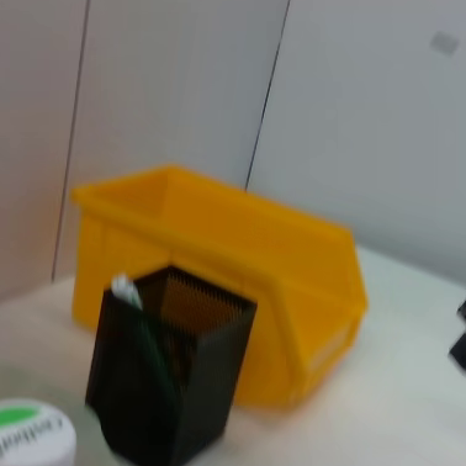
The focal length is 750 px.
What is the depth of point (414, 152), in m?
0.95
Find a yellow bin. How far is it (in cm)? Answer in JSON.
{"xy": [280, 257], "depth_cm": 64.7}
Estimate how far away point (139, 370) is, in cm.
45.0
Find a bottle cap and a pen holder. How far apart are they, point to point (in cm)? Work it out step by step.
Bottle cap: at (17, 444), depth ≈ 21.0 cm
Pen holder: at (168, 358), depth ≈ 43.7 cm
Gap in the image plane ≈ 2.2 cm
Depth gap = 43.7 - 21.0 = 22.7 cm
Straight-line distance = √(gap in the image plane² + depth gap²) = √(2.2² + 22.7²) = 22.8 cm
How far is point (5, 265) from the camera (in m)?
0.62
